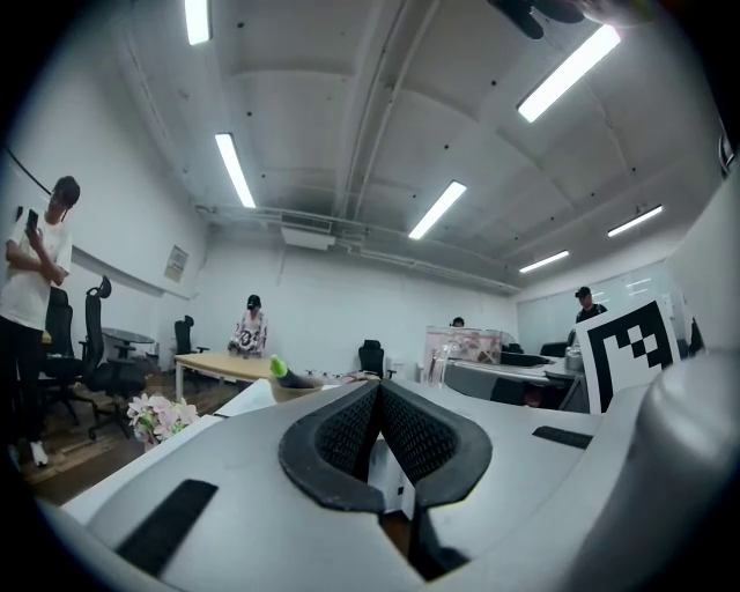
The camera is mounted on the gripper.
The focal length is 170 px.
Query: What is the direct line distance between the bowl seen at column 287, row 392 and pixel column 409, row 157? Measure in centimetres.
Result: 301.4 cm.
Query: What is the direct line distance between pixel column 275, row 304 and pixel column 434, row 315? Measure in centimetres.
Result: 348.5 cm.
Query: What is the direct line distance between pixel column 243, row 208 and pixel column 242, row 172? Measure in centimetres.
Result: 150.1 cm.
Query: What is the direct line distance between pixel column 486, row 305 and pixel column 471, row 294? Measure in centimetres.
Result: 68.0 cm.
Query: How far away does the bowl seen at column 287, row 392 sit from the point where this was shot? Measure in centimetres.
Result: 26.7 cm.
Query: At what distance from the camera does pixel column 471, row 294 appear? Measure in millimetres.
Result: 4588 mm.
